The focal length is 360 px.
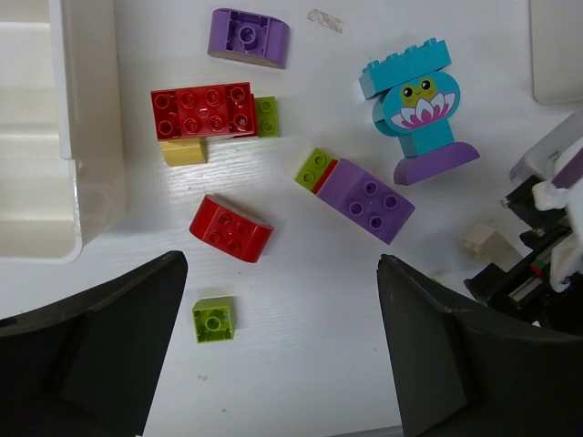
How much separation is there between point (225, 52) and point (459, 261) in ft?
0.898

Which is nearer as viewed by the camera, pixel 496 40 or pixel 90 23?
pixel 90 23

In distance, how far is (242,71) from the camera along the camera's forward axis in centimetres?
29.8

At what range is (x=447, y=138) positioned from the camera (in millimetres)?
283

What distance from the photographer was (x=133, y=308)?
10.3 cm

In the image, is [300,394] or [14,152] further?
[300,394]

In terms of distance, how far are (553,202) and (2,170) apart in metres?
0.388

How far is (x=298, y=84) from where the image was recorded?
302 mm

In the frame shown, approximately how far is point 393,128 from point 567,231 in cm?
13.9

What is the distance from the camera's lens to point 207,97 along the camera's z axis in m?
0.225

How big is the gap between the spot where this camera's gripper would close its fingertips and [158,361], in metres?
0.057

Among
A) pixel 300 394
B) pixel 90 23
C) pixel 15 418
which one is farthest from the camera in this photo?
pixel 300 394

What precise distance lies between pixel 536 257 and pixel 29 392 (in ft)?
0.736

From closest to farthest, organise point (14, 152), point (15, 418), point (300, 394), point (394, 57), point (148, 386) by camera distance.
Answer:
point (15, 418) → point (148, 386) → point (394, 57) → point (14, 152) → point (300, 394)

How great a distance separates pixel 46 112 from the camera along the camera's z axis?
29.1 cm

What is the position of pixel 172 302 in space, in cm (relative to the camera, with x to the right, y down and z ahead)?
(-4.5, 3.1, 13.5)

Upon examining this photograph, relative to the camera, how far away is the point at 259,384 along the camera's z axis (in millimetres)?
343

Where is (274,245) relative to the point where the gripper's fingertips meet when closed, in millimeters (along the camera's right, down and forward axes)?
(-9, 4, 173)

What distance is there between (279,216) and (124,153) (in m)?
0.143

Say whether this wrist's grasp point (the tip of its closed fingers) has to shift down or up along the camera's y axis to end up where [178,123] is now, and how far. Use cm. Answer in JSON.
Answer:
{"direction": "up", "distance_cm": 8.0}

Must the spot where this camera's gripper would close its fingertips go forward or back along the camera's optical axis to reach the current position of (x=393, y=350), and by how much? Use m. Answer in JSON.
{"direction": "back", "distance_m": 0.025}

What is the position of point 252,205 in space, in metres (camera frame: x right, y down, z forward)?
(-0.034, -0.015, 0.316)

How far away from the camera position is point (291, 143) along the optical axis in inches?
12.16

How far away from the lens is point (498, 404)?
0.203 ft

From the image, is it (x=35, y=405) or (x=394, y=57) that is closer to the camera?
(x=35, y=405)

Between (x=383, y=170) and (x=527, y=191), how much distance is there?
0.492 feet

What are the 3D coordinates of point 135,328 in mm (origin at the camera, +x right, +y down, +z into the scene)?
(-46, 31, 105)
